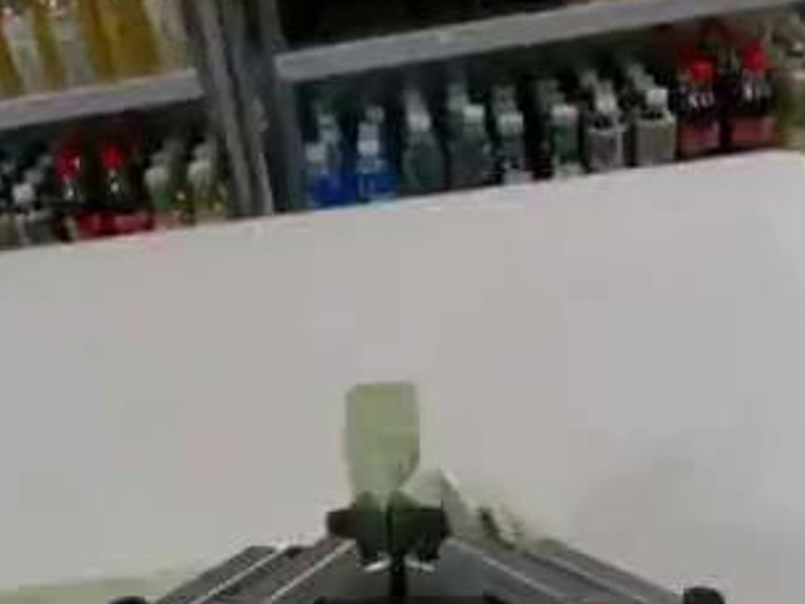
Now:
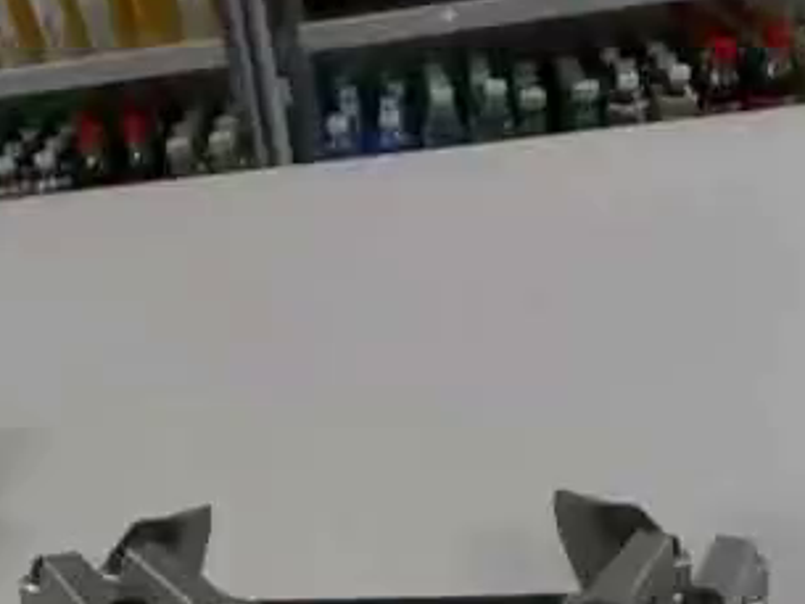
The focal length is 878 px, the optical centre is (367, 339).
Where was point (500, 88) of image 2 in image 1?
[478, 113]
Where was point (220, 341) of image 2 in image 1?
[167, 417]
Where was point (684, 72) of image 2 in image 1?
[662, 95]
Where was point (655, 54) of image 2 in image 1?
[633, 77]
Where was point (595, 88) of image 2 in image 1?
[573, 112]
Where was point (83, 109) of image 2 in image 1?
[61, 140]
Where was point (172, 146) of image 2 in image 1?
[151, 176]
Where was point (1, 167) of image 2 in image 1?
out of view
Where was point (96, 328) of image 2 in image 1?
[45, 402]
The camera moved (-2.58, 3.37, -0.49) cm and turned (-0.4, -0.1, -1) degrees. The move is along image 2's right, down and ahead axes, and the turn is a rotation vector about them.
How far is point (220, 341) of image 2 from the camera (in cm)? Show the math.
In image 1: (167, 417)
Lens distortion: small
Without the rotation = (167, 417) rotated by (0.4, 0.1, 1) degrees = (167, 407)
Disparity in y = 407 - 341 = 66 px
Pixels from centre = 407 - 339 = 68 px
Depth = (focal length * move down - pixels from centre * move ahead) / disparity = (878 * 3.37 - 68 * (-0.49)) / 66 = (2958.86 - (-33.32)) / 66 = 2992.18 / 66 = 45.3 cm
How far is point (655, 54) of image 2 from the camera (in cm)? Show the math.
In image 1: (633, 77)
Lens distortion: small
Without the rotation = (633, 77) rotated by (0.4, 0.1, 1) degrees = (640, 75)
Disparity in y = 75 - 54 = 21 px
Pixels from centre = 75 - 339 = -264 px
Depth = (focal length * move down - pixels from centre * move ahead) / disparity = (878 * 3.37 - (-264) * (-0.49)) / 21 = (2958.86 - 129.36) / 21 = 2829.5 / 21 = 134.7 cm
